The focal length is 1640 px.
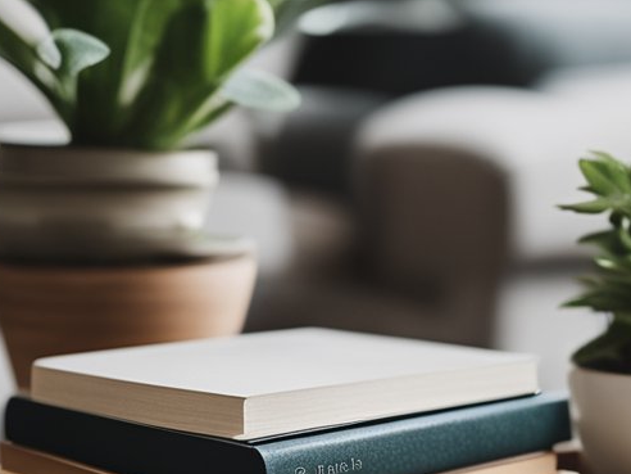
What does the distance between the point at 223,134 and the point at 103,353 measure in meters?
1.74

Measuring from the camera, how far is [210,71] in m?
0.83

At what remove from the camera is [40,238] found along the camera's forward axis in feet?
2.84

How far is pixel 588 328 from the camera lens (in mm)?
2140

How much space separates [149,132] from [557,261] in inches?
57.0

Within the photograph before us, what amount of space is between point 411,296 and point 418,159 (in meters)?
0.20

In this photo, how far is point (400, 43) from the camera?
9.24ft

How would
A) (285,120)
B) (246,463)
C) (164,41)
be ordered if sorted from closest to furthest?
(246,463)
(164,41)
(285,120)

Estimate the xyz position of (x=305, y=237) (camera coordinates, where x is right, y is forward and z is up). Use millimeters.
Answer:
(-13, 2357, 0)

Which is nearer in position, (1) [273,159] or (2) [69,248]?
(2) [69,248]

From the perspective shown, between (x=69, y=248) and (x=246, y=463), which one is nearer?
(x=246, y=463)

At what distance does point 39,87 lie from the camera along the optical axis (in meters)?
0.90

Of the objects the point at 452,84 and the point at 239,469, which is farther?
the point at 452,84

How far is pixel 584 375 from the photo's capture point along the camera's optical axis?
2.24 ft

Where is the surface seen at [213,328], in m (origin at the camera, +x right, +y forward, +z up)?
(-0.05, 0.88, -0.05)

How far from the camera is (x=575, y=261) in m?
2.26

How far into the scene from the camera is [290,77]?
2.84 metres

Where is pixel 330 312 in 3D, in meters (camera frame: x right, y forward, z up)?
(0.02, 2.42, -0.11)

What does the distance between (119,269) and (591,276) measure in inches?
10.4

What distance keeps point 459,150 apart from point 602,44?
61cm

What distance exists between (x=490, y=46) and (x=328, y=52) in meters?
0.31

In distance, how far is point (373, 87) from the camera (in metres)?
2.84

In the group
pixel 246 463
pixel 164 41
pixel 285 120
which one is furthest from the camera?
pixel 285 120
